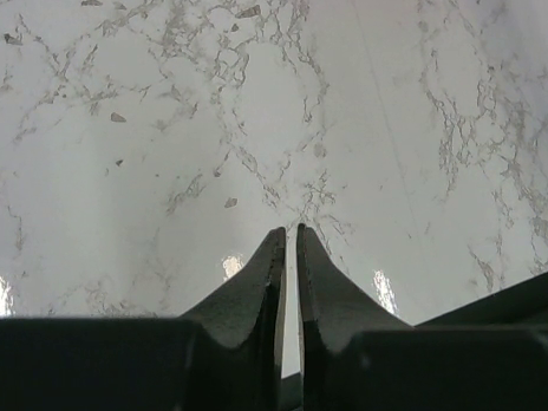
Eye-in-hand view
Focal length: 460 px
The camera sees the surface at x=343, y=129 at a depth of 41.0 centimetres.
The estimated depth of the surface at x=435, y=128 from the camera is 45.1 centimetres.
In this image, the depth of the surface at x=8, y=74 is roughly 31.6 centimetres.
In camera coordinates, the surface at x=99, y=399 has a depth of 3.1 centimetres.
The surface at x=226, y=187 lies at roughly 36.2 centimetres from the camera.
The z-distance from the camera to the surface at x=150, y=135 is 34.6 centimetres.
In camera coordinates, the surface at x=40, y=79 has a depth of 32.3 centimetres.
